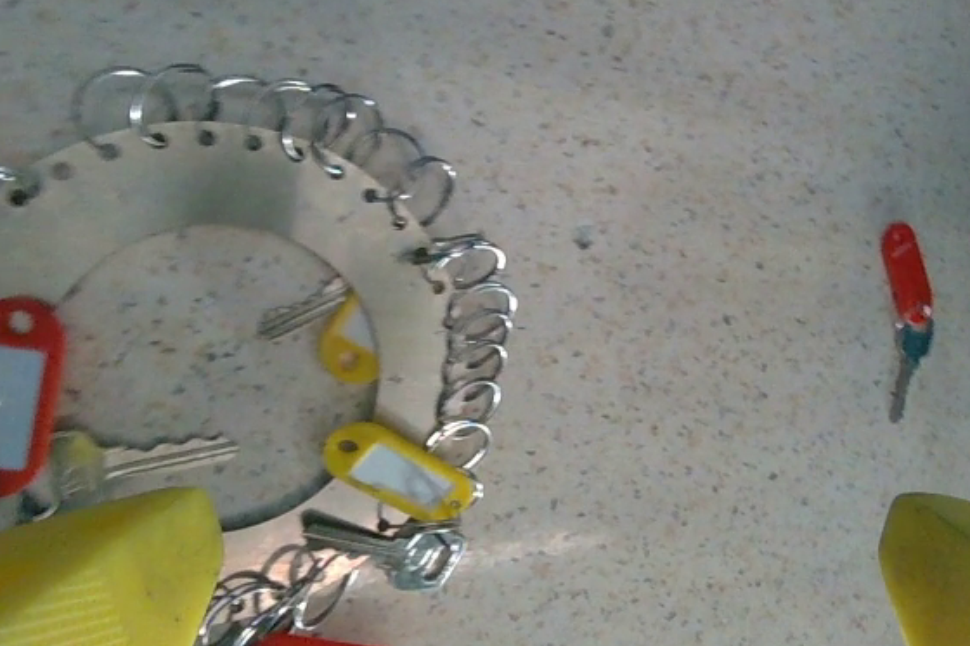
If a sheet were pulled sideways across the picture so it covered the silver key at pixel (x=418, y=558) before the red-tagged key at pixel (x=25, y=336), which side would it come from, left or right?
Right
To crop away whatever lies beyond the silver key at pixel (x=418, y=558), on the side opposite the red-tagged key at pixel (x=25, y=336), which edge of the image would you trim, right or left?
Right
